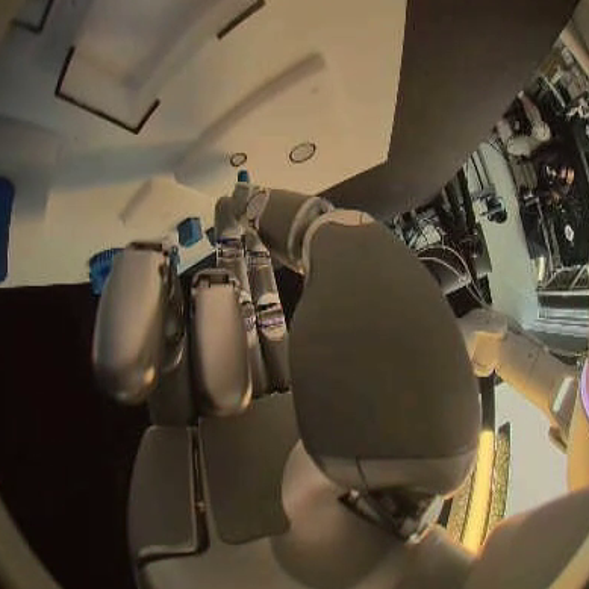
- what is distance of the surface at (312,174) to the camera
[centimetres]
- 18.5 centimeters.
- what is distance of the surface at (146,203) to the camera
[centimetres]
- 12.5 centimeters.
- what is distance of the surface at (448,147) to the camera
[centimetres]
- 21.0 centimeters.
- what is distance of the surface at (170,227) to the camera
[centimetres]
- 16.9 centimeters.
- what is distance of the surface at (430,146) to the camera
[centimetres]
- 19.9 centimeters.
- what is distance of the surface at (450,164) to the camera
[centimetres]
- 26.9 centimeters.
